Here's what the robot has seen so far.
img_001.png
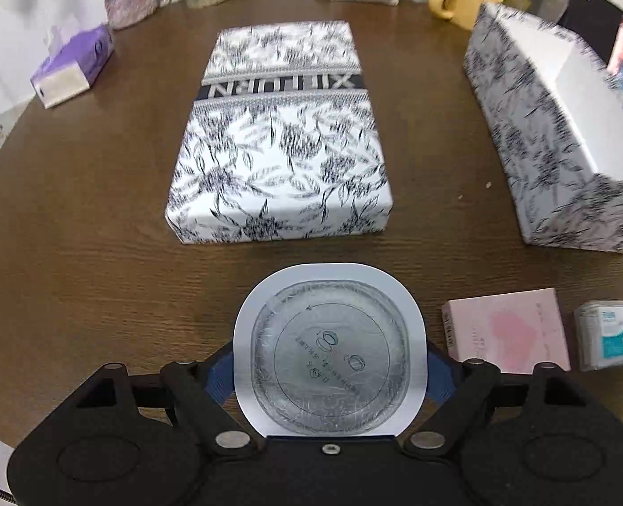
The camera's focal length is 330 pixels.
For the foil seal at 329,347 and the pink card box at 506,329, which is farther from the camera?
the pink card box
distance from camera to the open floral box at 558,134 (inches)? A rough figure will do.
7 inches
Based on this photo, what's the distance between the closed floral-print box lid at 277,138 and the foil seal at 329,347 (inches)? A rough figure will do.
7 inches
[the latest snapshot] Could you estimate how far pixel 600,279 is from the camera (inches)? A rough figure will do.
9 inches
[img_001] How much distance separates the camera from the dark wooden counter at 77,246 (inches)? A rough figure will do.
10 inches
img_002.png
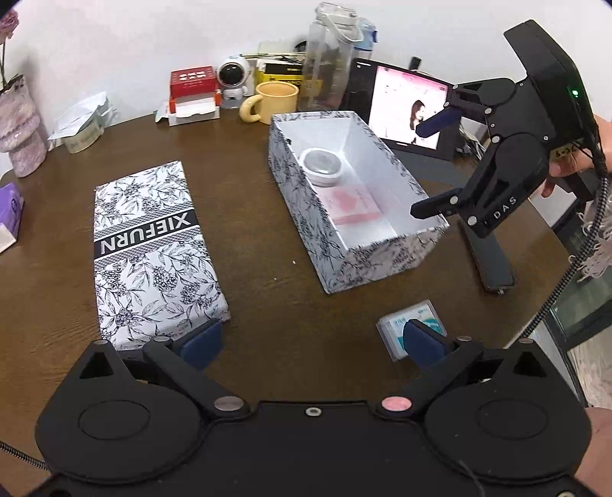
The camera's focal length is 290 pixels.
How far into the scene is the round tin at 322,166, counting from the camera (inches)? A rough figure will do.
18 inches
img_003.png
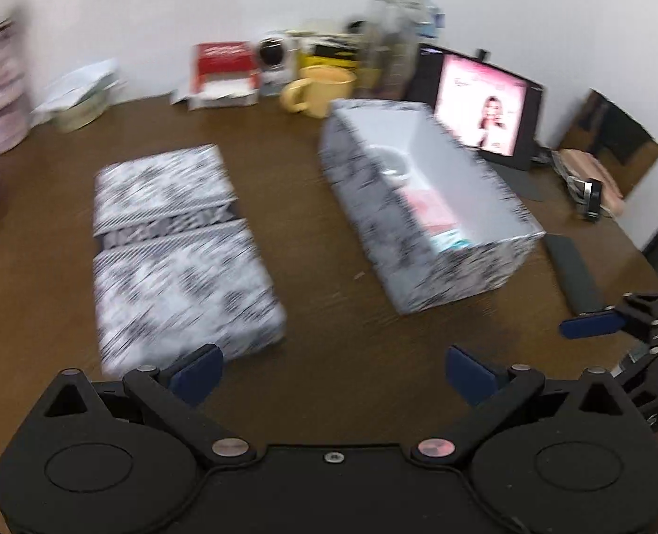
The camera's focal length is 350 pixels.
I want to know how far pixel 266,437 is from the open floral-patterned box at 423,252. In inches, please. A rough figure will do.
8 inches
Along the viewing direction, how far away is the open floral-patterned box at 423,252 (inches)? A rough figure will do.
12 inches
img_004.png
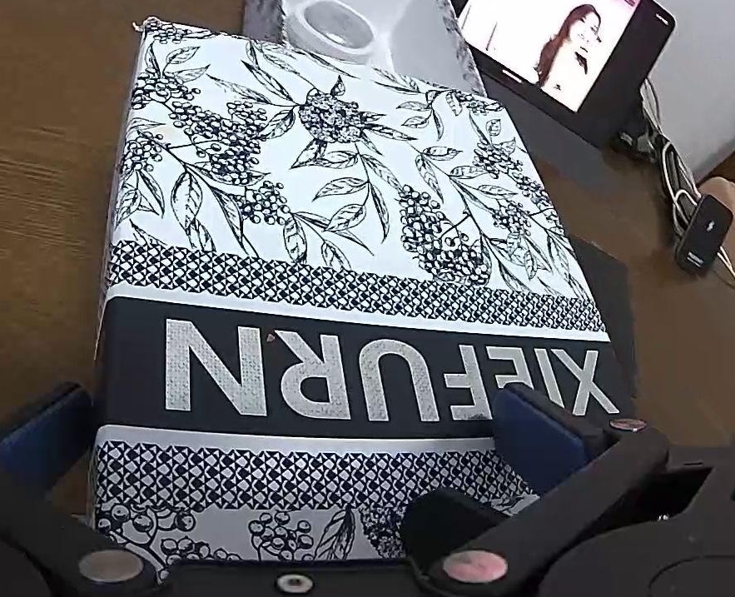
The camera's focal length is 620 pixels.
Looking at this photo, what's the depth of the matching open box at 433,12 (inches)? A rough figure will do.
20 inches
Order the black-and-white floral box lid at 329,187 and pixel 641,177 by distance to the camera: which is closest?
the black-and-white floral box lid at 329,187
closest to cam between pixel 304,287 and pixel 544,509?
pixel 544,509
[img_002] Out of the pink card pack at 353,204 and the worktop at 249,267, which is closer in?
the worktop
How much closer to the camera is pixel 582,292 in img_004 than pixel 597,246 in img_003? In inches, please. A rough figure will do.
13 inches
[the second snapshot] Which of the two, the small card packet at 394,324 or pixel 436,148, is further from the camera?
pixel 436,148
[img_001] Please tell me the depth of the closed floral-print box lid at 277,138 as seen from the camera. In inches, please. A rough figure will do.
10 inches
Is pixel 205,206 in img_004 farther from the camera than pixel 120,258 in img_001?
no
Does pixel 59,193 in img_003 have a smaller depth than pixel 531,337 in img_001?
no
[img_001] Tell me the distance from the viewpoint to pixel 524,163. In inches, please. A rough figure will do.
9 inches
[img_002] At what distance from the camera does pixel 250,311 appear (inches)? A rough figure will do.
13 inches
